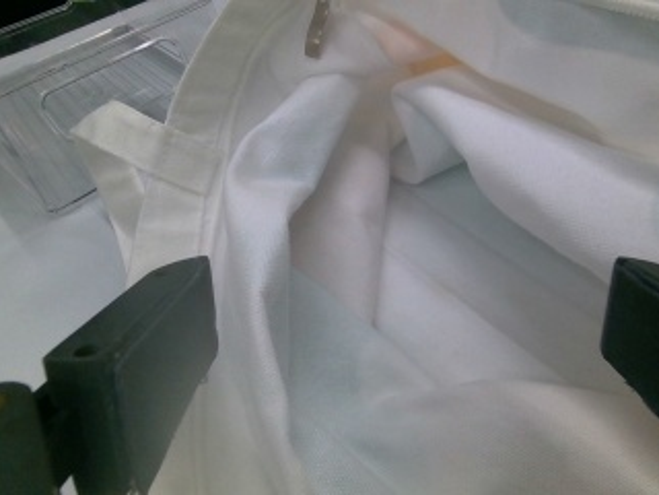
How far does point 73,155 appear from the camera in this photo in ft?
1.095

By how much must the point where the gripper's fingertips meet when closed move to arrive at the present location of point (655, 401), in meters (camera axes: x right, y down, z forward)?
(0.041, 0.022, -0.034)

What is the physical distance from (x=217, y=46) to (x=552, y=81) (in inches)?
5.76

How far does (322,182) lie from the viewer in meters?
0.223

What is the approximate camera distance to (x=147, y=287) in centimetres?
8.4

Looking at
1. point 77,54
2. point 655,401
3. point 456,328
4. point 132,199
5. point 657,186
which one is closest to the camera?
point 655,401

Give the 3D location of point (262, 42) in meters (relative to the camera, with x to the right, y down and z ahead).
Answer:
(-0.032, -0.099, 0.218)

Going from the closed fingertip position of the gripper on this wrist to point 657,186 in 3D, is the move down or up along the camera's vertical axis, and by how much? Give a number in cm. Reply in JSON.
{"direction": "up", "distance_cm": 2.4}

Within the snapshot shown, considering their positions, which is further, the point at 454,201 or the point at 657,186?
the point at 454,201

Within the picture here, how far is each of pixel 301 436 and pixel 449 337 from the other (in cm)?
6.9

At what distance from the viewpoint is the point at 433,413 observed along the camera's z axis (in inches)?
5.99

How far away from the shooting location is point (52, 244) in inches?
10.86

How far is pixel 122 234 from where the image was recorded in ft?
0.818

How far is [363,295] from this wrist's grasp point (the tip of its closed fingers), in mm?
86

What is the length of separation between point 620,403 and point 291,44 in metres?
0.205

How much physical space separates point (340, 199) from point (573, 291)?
11.2 cm

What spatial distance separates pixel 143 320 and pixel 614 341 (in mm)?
89

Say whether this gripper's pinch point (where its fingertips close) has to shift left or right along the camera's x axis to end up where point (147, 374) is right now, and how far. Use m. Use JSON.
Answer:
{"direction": "left", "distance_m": 0.046}

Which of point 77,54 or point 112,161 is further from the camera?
point 77,54

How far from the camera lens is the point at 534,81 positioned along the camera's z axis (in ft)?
0.492

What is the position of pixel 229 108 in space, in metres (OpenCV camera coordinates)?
(-0.048, -0.068, 0.225)

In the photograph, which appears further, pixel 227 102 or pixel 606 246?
pixel 227 102

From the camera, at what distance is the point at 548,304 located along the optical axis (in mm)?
175

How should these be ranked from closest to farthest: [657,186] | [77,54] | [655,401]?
[655,401] → [657,186] → [77,54]

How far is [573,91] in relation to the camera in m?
0.140

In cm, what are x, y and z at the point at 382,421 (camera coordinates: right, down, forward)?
(1.9, 6.1, 15.6)

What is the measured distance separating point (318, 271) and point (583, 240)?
11.2 cm
